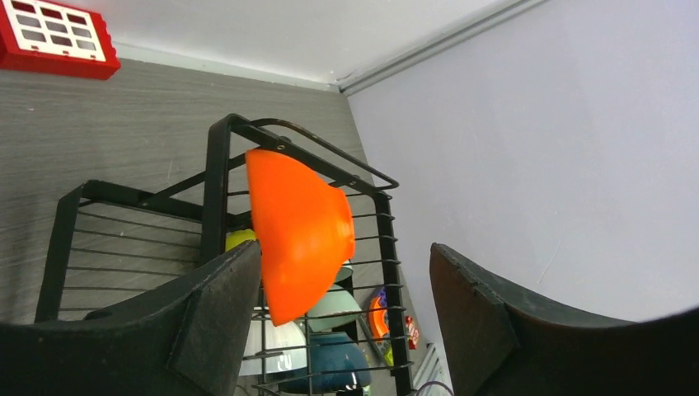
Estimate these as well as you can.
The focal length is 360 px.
**Looking at the image, does the white bowl @ (284,336) sit to the right of the end effector? (Y/N)**
N

**Need the left-right offset of the dark blue bowl @ (333,358) wrt the fingertips. (Unit: cm) Tell me briefly.**
Roughly 2 centimetres left for the dark blue bowl @ (333,358).

**i need the depth for the white bowl @ (284,336)
(Unit: cm) Answer in a sentence.**
The white bowl @ (284,336) sits about 38 centimetres away.

**From the tips of the fingers, how far forward along the approach axis is the dark blue bowl @ (333,358) in cm? Tell me briefly.**
Around 5 centimetres forward.

